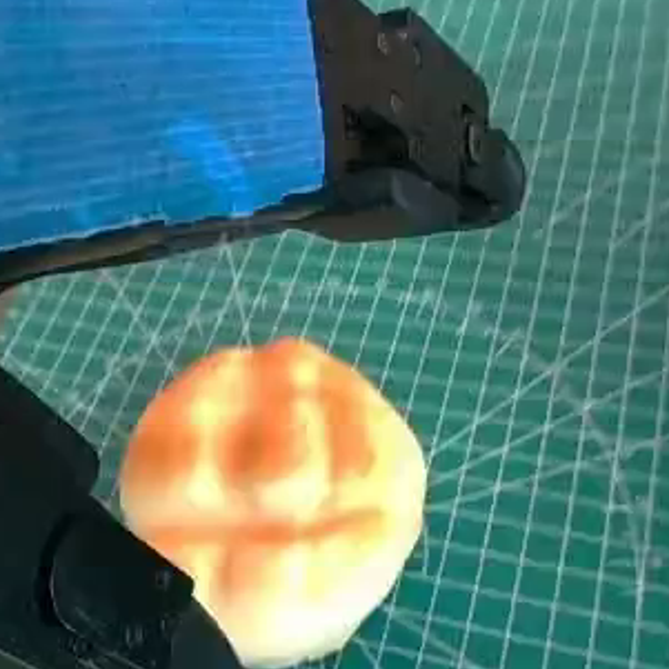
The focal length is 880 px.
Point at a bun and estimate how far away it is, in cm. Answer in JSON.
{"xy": [272, 496], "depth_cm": 19.4}
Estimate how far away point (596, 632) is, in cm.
20.7
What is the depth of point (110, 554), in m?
0.096
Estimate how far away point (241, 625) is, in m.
0.186
